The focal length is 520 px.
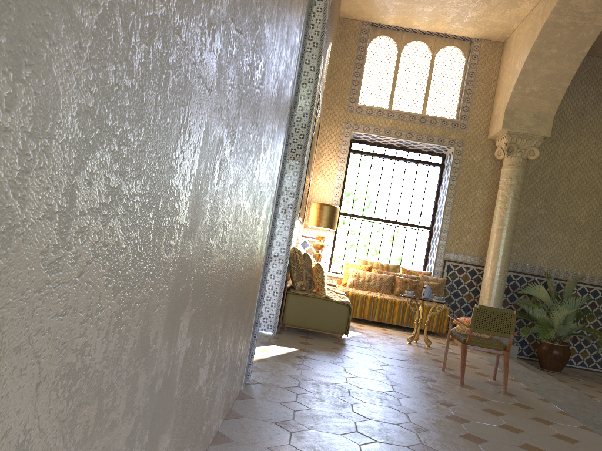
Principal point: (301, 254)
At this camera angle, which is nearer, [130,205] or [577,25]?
[130,205]

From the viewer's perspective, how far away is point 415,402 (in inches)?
244

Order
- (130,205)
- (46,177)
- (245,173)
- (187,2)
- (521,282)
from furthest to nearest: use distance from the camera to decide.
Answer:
(521,282), (245,173), (187,2), (130,205), (46,177)

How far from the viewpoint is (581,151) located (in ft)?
45.8

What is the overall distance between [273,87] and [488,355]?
8934mm

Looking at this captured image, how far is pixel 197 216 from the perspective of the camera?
2.39m

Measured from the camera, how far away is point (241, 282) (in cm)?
417

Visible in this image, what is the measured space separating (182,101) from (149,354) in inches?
37.9

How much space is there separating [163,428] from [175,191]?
1.16 meters

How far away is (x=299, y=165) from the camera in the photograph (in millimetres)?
9249

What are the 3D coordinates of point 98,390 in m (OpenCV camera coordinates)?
(-0.60, 0.41, 1.55)

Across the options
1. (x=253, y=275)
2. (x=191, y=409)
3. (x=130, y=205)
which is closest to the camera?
(x=130, y=205)

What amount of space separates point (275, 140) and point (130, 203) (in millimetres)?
3351

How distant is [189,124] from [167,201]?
331 mm

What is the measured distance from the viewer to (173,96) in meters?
1.77

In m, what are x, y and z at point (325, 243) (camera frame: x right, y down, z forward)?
(0.67, -0.30, 14.23)

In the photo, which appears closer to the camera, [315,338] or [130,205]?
[130,205]

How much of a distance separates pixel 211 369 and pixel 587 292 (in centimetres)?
1339

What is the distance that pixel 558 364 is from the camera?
1248 centimetres

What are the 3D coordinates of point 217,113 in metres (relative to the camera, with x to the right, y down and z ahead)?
(-0.39, -0.66, 2.42)

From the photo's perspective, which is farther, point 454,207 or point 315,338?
point 454,207

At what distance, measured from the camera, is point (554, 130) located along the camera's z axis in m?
14.0

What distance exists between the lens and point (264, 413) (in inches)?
193
